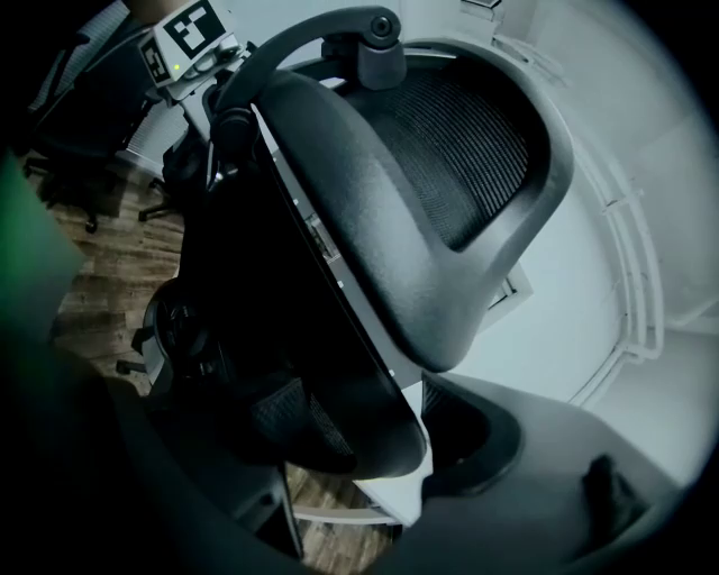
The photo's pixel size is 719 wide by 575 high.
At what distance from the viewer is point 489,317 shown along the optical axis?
0.994 metres

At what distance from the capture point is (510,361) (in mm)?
870

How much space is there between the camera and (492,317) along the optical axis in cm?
96.5

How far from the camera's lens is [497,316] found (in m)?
0.939

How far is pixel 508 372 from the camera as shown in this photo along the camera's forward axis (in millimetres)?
870

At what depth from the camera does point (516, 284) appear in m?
0.967

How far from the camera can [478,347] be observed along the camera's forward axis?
918 millimetres

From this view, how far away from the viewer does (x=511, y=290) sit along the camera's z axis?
1020 millimetres
